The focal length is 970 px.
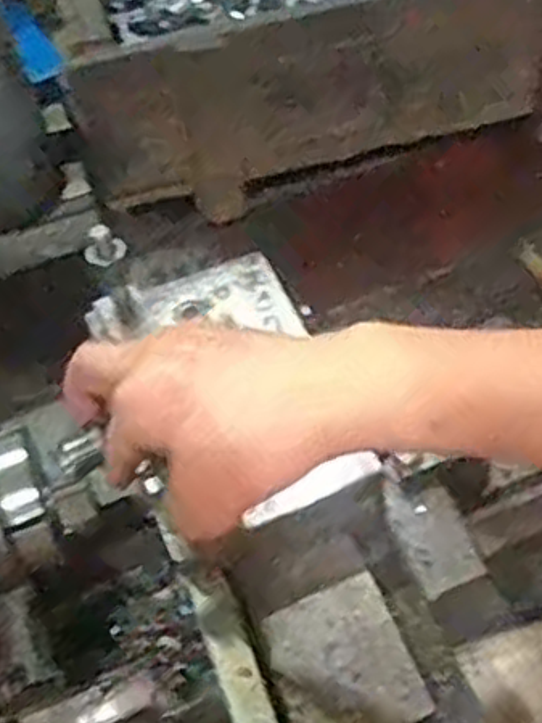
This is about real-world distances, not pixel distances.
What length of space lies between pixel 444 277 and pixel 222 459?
497mm

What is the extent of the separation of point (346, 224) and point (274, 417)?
0.439 meters

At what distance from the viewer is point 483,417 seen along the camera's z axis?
35.1 centimetres

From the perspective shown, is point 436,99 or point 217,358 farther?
point 436,99

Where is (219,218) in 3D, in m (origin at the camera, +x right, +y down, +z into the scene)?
(-0.037, -0.103, 0.699)

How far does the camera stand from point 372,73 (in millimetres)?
634

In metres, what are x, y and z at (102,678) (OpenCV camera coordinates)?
(-0.089, 0.168, 0.537)

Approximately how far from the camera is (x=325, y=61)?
622mm

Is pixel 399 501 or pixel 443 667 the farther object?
pixel 399 501

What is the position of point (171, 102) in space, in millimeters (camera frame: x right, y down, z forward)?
(-67, -173, 647)

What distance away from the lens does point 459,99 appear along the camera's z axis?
2.174 feet

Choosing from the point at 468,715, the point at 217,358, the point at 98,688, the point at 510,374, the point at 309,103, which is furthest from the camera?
the point at 309,103

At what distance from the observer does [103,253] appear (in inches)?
20.48

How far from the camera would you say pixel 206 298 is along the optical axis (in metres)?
0.588

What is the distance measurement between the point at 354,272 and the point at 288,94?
0.665ft

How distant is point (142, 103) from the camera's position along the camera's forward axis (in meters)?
0.652

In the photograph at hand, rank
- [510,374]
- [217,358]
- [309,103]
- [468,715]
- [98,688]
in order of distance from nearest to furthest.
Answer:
[510,374] → [217,358] → [468,715] → [98,688] → [309,103]

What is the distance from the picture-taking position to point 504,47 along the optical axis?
25.12 inches

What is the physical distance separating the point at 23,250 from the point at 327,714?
16.18 inches

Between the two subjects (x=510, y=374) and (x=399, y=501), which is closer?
(x=510, y=374)

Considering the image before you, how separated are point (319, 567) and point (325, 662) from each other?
51 mm

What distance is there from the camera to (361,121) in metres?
0.659

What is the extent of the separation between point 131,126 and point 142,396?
1.128 ft
